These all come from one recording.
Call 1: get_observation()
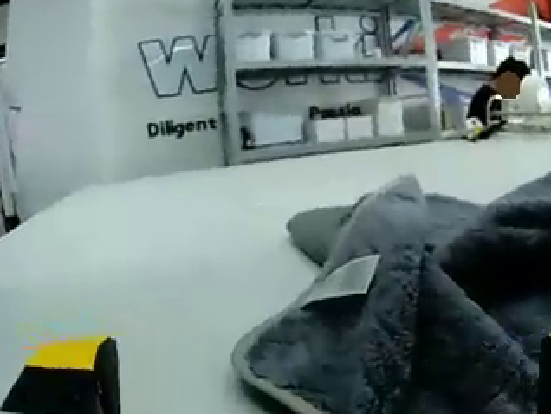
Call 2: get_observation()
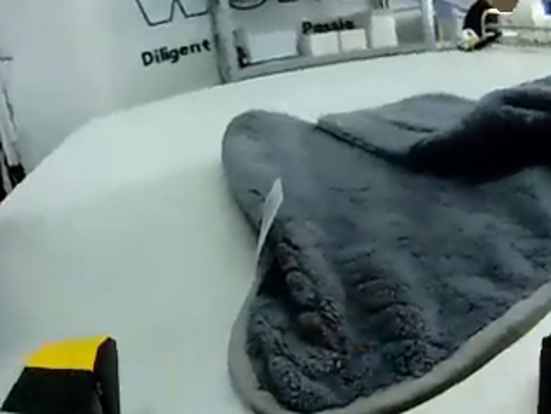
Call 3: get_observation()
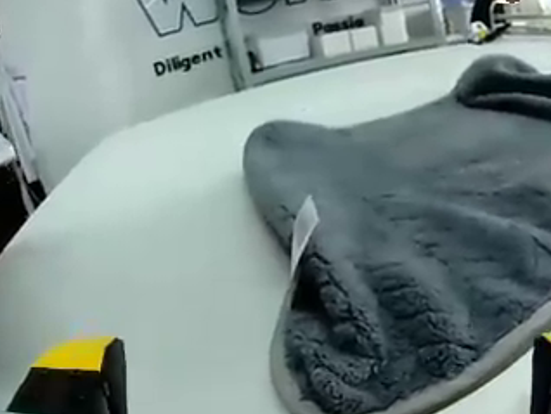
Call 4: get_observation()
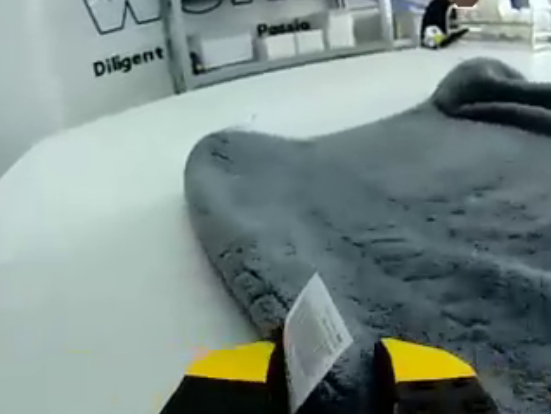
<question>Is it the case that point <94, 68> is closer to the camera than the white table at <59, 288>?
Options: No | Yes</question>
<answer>No</answer>
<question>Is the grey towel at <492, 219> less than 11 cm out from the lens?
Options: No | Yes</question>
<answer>No</answer>
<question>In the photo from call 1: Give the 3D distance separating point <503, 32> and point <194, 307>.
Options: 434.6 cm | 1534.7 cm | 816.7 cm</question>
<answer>434.6 cm</answer>
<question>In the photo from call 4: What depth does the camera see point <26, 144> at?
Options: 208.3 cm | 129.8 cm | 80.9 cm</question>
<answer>208.3 cm</answer>
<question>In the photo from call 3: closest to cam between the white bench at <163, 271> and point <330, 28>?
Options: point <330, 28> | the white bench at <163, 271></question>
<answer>the white bench at <163, 271></answer>
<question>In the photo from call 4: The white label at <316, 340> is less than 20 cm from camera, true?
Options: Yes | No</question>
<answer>Yes</answer>
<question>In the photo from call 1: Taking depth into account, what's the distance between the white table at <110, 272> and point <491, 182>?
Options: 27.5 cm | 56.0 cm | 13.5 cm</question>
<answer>56.0 cm</answer>
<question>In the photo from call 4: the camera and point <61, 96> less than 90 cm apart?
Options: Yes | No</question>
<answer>No</answer>
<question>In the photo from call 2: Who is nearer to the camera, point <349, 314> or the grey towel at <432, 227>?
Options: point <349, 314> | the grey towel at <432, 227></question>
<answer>point <349, 314></answer>
